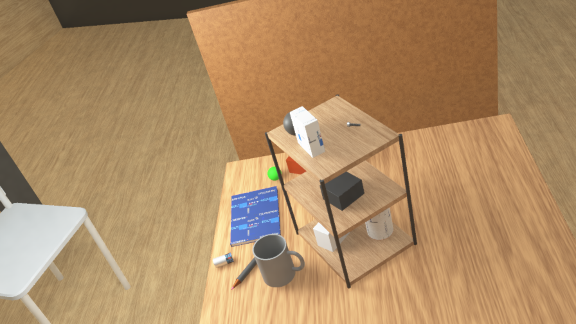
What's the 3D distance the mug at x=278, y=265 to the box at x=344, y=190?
0.25m
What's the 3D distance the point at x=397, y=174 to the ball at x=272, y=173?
0.36m
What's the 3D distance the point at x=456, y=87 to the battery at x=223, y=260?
0.96m
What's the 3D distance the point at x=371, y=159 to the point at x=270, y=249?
0.46m
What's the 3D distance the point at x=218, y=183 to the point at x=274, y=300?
1.61m
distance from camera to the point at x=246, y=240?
1.54m
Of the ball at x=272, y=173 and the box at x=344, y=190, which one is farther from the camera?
the ball
